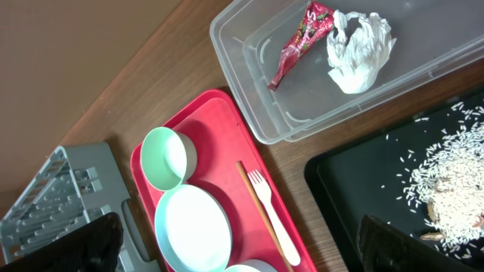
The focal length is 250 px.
Would cropping away the left half of this picture keep the red wrapper in view?
Options: no | yes
yes
Is the white napkin @ (x=357, y=60) most distant from the left or right edge of the photo?
Options: right | left
left
If the red wrapper were moved to the opposite side of the gripper, would it then be to the right of the gripper from the camera's view?
Options: no | yes
no
